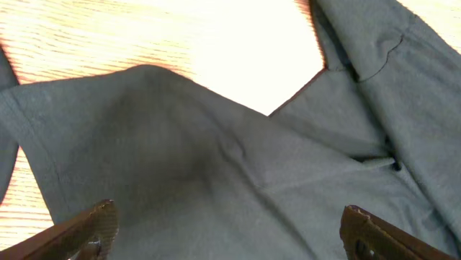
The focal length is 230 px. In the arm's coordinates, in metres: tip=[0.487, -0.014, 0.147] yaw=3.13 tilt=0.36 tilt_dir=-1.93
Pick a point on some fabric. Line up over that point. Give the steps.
Fabric: pixel (231, 183)
Going straight down, the gripper lands at: (212, 145)
Gap right in the picture ≈ 0.020 m
Gap up in the picture ≈ -0.042 m
Picture right, in the arm's axes = (cos(yaw), sin(yaw)) = (cos(3.13), sin(3.13)) = (-1.000, 0.012)
Picture up, in the arm's axes = (-sin(yaw), cos(yaw)) = (-0.012, -1.000)
Move = gap right × picture right + gap up × picture up = 0.020 × (-1.000, 0.012) + (-0.042) × (-0.012, -1.000) = (-0.019, 0.042) m
Target = tip + move = (0.487, -0.014) + (-0.019, 0.042) = (0.468, 0.028) m
Distance to move = √((-0.019)² + 0.042²) = 0.046 m
Already lined up (within 0.02 m)? 0.046 ≥ 0.02, so no
